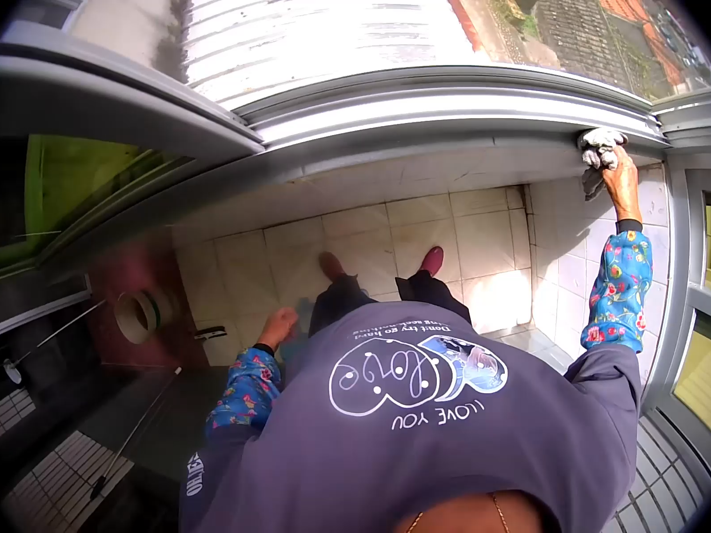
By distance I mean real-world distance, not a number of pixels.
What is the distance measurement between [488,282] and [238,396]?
1147 millimetres

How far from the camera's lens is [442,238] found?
1.16 meters

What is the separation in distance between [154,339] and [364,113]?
1.39 m

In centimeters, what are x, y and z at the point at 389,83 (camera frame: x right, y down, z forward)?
(4.7, -24.6, 30.8)

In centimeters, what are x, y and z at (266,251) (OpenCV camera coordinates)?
(-42.3, -7.2, 125.6)

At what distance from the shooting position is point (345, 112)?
0.33m

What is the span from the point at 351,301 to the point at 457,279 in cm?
48.9

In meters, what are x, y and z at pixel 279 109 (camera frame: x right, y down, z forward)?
(-0.107, -0.228, 0.340)

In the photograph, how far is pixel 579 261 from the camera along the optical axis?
746 mm

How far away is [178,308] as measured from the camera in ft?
4.14

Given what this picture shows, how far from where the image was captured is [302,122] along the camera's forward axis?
1.108 feet

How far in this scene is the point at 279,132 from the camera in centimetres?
34.2

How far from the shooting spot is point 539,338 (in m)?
1.00

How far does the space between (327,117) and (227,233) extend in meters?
1.08

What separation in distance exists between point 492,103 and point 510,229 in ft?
3.15

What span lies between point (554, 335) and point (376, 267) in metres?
0.88

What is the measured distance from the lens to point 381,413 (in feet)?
0.59

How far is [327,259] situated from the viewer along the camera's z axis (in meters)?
1.21
